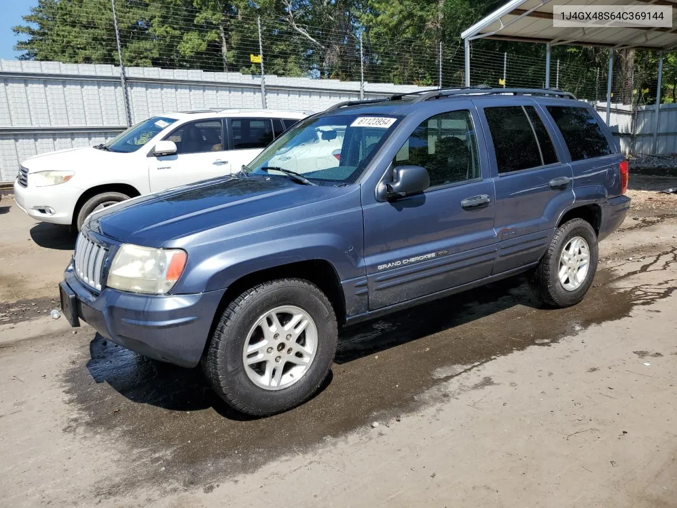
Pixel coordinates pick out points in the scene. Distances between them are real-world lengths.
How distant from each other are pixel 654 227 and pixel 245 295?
7.58 metres

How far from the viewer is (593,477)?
280 centimetres

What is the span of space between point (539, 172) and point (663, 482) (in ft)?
8.52

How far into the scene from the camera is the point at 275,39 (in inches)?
683

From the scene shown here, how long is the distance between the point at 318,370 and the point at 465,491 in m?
1.18

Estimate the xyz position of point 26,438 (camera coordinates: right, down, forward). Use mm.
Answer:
(-1787, 1054, 3285)

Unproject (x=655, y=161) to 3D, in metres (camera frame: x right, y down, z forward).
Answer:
(10.32, -3.03, 18.72)

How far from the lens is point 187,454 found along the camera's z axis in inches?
122

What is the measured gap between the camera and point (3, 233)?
8516mm

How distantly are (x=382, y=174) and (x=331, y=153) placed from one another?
1.80ft

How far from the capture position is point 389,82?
1850 centimetres

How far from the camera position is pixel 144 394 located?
3795 mm

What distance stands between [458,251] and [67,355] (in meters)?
3.08

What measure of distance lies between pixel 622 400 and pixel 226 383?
2.40m

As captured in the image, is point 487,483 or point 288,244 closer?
point 487,483

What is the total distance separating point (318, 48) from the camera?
2016 cm

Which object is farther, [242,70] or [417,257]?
[242,70]

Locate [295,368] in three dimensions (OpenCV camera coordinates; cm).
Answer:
(-26, 70, 353)

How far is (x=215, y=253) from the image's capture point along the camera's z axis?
312cm

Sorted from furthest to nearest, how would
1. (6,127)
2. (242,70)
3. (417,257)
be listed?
(242,70) > (6,127) > (417,257)

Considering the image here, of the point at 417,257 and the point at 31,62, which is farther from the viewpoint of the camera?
the point at 31,62

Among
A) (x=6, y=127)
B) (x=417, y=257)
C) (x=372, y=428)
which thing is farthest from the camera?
(x=6, y=127)

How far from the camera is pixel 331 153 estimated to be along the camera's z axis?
4145 mm
